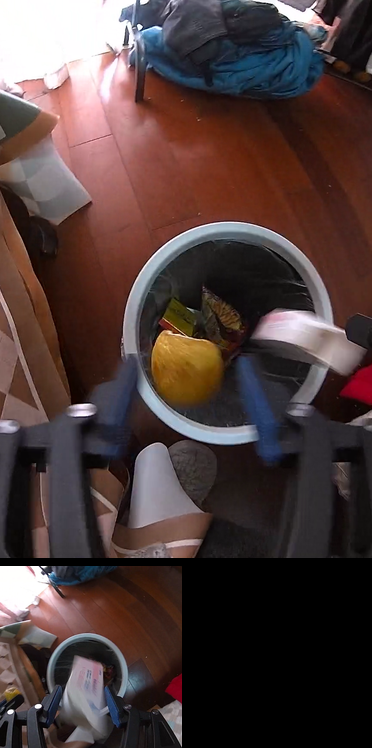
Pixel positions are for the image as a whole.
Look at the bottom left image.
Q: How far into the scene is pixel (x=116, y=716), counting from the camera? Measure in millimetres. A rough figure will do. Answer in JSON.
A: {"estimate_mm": 71}
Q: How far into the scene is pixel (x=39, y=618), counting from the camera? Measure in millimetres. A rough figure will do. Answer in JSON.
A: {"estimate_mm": 717}
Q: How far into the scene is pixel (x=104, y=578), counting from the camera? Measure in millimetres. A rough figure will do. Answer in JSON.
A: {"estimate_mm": 593}
